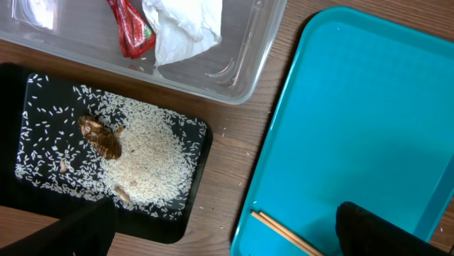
The side-to-side move that centers the gripper on the black tray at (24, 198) is 29.3 centimetres to the left.
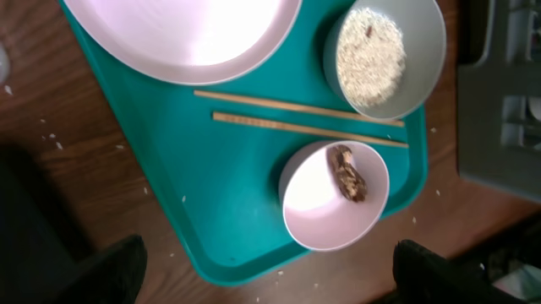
The side-to-side move that centers the gripper on the rice is 10.0 centimetres to the right.
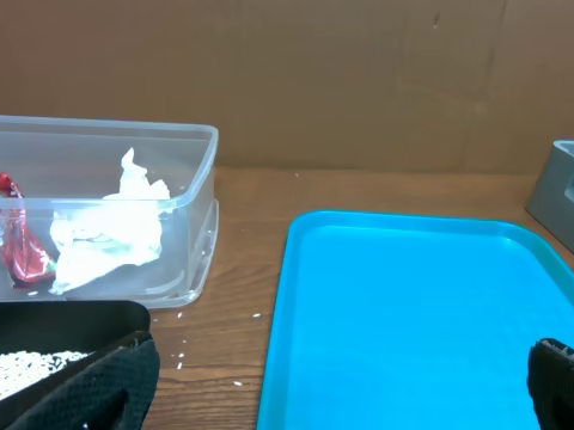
The side-to-side move that centers the gripper on the red wrapper is 24.4 centimetres to the left.
